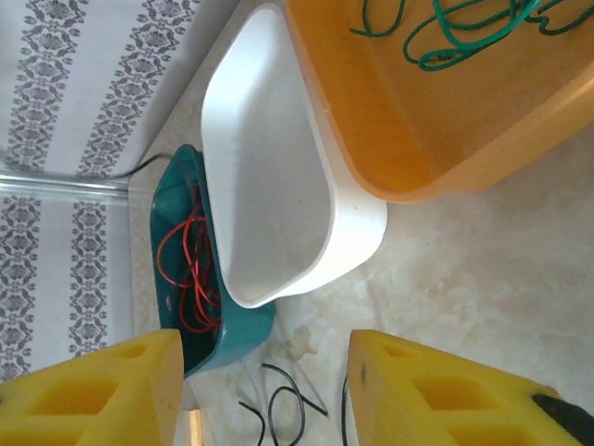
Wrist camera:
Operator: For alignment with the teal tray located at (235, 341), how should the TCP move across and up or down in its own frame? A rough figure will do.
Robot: 24 mm left, 222 mm down
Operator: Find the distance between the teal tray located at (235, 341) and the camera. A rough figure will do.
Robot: 389 mm
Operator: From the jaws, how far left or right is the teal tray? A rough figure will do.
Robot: 24 mm left
